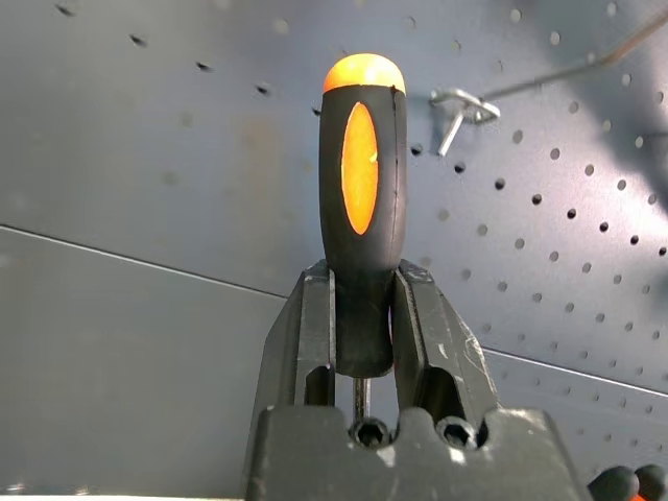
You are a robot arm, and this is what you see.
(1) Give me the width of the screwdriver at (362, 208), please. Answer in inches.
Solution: Around 0.9 inches across.
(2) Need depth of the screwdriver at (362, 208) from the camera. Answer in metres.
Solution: Roughly 0.111 metres.
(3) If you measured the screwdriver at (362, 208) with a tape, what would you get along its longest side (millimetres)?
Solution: About 89 millimetres, I think.
